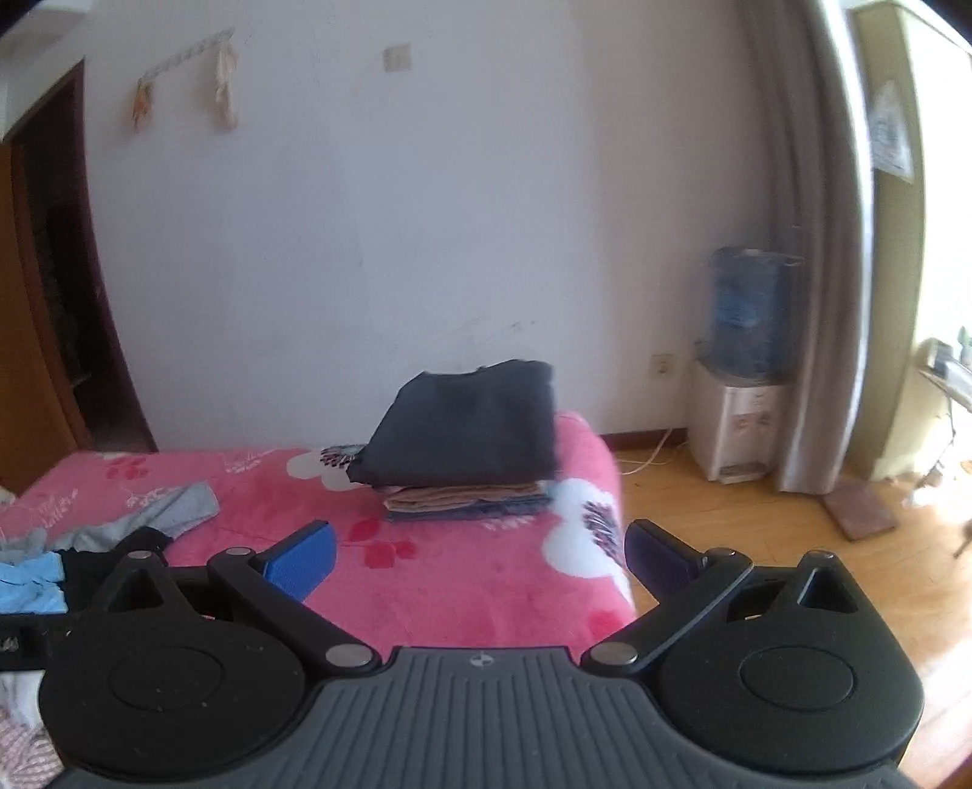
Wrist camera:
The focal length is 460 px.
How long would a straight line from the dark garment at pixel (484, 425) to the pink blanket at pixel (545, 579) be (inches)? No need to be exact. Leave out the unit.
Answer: 8
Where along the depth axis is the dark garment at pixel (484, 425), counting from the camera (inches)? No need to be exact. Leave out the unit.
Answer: 24
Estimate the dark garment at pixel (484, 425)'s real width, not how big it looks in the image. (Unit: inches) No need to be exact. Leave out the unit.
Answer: 9
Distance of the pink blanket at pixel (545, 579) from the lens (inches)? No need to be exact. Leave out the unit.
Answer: 19
